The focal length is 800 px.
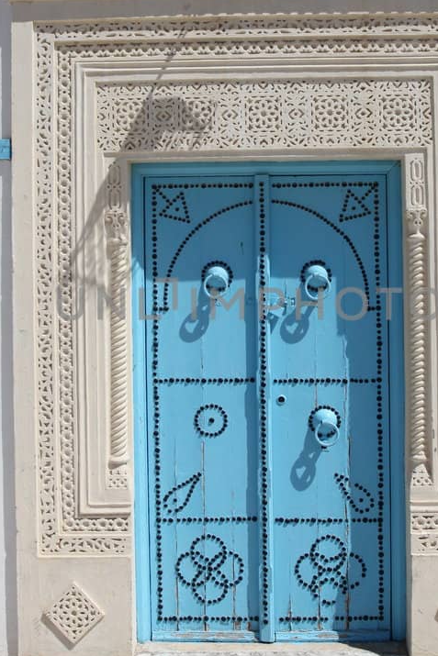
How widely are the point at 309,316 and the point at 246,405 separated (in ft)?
1.37

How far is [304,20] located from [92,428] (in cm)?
169

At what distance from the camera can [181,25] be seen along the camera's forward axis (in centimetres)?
293

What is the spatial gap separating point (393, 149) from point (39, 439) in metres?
1.69

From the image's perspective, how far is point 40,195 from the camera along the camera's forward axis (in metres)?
3.01

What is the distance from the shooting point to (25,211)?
3.00 m

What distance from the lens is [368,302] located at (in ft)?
10.0

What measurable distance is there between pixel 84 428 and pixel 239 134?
4.02ft

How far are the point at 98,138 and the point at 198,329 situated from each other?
81cm

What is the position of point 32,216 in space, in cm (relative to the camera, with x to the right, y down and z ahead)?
(-68, -42, 300)

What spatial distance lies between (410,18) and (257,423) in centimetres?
162

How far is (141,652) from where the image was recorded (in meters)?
3.11

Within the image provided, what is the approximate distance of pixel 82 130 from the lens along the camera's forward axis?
2977 millimetres

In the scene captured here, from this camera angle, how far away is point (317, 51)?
2904mm

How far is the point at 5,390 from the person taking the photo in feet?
10.0

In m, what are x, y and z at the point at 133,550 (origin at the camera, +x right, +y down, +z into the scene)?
(-0.32, 0.83, 3.08)

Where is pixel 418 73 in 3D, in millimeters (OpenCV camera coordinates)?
(734, -939, 2895)

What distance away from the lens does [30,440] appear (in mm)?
3030
